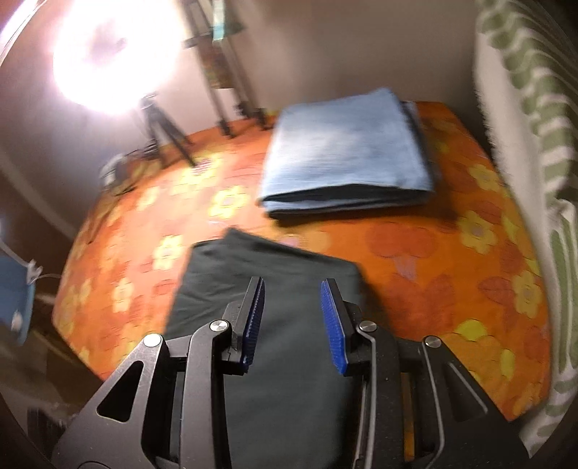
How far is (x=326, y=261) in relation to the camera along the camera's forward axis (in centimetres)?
22.6

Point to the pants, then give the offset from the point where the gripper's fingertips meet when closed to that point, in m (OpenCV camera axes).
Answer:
(267, 324), offset (-0.022, 0.052, 0.058)

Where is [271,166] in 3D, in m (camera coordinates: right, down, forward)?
(-0.029, -0.092, 0.328)

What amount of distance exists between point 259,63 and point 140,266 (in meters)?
0.483

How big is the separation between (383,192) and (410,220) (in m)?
0.052

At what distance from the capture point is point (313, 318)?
0.178m

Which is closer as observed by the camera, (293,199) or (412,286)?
(412,286)

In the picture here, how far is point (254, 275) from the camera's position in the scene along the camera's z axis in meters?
0.234

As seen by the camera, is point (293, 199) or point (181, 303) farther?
point (293, 199)

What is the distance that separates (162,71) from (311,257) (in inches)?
22.03

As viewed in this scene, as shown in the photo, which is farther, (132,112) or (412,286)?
(132,112)

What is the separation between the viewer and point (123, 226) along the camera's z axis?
1.362ft

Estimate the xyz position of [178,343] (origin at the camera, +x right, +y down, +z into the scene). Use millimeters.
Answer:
(-42, 44, 68)

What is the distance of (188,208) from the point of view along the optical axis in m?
0.370

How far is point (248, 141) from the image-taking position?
1.453ft

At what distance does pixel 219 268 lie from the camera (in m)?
0.244

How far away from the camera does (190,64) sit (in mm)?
380

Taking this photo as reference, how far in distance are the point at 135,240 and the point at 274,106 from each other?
1.442ft
